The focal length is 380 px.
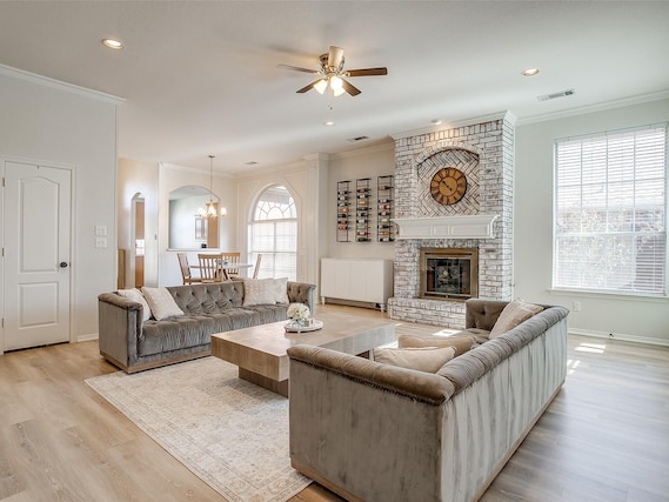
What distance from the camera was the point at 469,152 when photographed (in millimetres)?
5800

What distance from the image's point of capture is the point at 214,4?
113 inches

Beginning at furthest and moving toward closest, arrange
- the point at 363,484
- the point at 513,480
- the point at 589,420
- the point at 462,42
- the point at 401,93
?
1. the point at 401,93
2. the point at 462,42
3. the point at 589,420
4. the point at 513,480
5. the point at 363,484

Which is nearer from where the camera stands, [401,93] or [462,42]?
[462,42]

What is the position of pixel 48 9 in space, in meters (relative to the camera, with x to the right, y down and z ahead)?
(-2.23, -1.88, 2.98)

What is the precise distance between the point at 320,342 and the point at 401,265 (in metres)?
3.69

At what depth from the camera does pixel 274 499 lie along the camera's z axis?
1.81 m

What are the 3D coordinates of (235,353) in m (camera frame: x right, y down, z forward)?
(-0.77, 0.79, 2.97)

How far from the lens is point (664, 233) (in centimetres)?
460

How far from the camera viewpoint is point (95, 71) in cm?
402

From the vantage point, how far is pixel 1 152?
399 centimetres

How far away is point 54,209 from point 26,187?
34cm

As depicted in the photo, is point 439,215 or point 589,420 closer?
point 589,420

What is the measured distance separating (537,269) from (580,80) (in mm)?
2505

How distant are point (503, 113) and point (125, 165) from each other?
770 cm

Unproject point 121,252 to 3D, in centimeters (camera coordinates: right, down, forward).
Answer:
(-492, 3, 883)

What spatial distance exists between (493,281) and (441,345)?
3.70 meters

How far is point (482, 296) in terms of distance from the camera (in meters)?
5.60

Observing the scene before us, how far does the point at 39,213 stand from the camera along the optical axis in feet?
14.0

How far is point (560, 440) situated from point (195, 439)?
2.28m

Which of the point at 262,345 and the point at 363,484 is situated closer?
the point at 363,484

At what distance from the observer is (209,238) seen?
10.1 meters

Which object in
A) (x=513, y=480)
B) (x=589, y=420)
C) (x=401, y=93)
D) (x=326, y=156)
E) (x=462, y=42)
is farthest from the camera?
(x=326, y=156)
